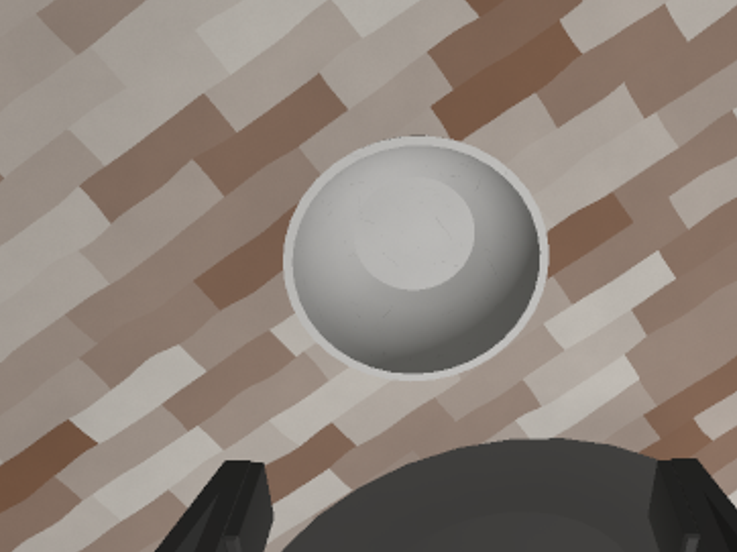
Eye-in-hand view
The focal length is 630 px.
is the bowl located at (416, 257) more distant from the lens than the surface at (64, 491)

no

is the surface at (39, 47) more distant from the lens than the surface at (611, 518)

no

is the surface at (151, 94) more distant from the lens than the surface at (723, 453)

no

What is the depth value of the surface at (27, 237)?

about 0.246 metres

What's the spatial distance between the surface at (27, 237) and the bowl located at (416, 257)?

about 0.139 metres

